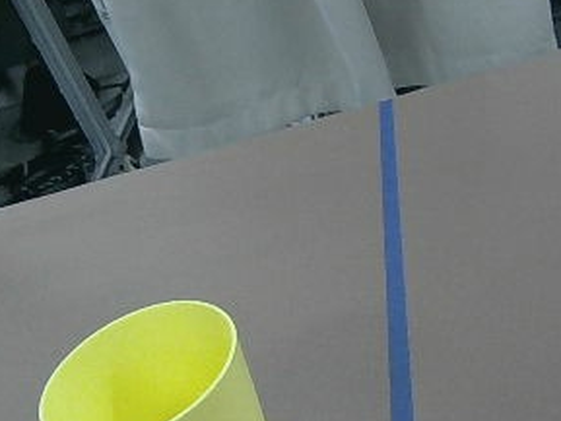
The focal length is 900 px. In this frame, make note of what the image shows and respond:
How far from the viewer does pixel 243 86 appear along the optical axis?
1.301 metres

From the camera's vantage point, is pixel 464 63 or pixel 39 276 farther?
pixel 464 63

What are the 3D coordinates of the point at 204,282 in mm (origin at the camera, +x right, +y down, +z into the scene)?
(-45, 44, 552)

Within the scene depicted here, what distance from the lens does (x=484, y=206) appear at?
20.14 inches

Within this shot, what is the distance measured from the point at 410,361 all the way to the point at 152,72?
2.998 ft

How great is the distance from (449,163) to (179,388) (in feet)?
0.832

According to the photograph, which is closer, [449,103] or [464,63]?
[449,103]

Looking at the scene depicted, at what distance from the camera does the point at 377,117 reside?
648mm

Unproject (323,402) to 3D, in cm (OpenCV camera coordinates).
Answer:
(2.0, 9.1, 42.3)

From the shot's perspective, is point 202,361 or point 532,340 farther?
point 532,340

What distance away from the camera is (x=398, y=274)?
485 mm

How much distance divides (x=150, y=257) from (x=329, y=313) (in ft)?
0.539

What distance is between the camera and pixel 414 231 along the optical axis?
0.514 meters

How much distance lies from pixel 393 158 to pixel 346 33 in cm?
59.3

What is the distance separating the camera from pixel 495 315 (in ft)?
1.416

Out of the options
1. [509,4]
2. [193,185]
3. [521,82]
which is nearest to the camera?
[521,82]

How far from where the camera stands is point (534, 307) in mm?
425

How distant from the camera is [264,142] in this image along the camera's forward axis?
67.9cm

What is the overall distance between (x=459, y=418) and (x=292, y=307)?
137 millimetres

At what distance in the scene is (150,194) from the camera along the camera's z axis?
67.3 centimetres

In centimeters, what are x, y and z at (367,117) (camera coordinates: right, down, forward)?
(6.4, -6.8, 65.3)

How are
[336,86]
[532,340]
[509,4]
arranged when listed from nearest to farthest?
[532,340] → [509,4] → [336,86]

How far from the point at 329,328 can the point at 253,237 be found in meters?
0.121
